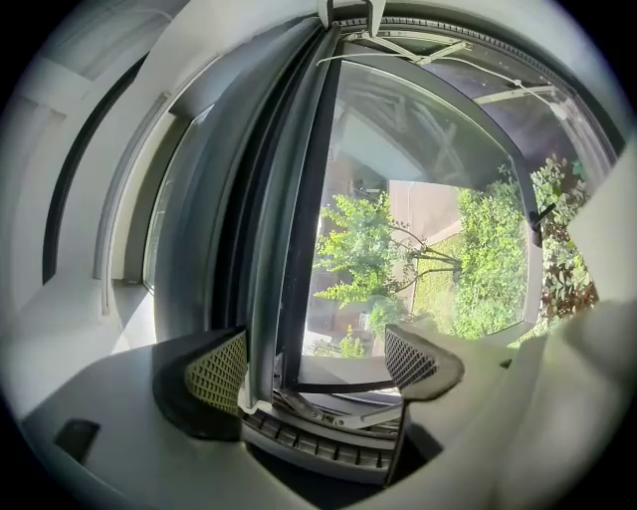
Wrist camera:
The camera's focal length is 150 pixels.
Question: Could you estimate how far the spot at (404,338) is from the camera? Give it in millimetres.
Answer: Approximately 81 millimetres

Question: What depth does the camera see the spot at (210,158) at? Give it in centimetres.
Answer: Approximately 8.5 centimetres

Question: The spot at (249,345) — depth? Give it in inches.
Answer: Approximately 3.7 inches

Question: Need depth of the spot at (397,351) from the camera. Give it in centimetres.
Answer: Approximately 8.6 centimetres

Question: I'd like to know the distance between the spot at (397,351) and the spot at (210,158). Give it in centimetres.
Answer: Approximately 19.0 centimetres

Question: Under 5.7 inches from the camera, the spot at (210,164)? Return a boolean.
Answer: True

